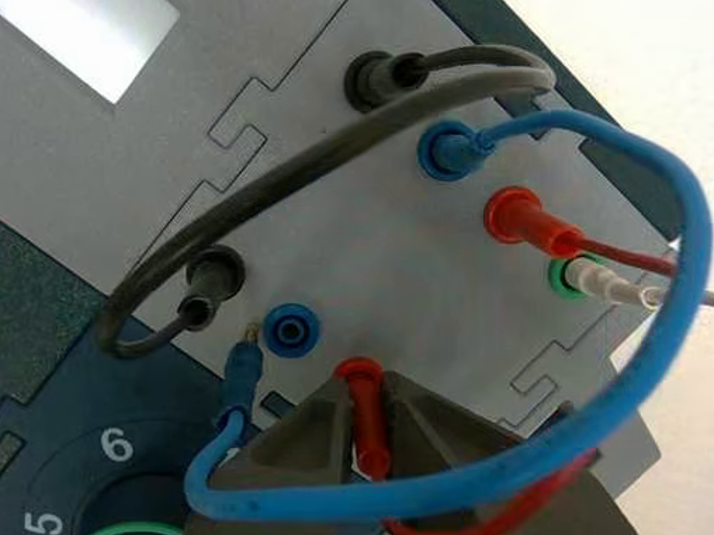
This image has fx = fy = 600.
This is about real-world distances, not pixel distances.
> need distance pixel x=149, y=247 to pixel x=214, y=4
Approximately 53 millimetres.
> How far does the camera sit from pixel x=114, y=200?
Approximately 129 millimetres.
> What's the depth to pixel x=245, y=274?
Approximately 136 millimetres.
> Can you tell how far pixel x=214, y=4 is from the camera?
Approximately 122 millimetres.
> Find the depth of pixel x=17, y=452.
Approximately 141 millimetres.
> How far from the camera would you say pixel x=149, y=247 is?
Approximately 133 millimetres.
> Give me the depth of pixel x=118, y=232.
Approximately 131 millimetres.
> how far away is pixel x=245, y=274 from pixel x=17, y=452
Approximately 73 millimetres.
